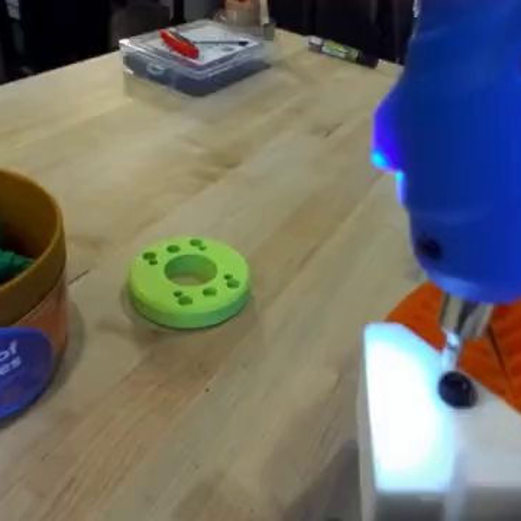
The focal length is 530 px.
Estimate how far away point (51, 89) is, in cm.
63.9
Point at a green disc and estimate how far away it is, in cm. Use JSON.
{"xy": [190, 272], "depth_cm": 41.1}
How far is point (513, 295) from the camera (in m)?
0.105
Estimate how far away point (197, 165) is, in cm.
55.7
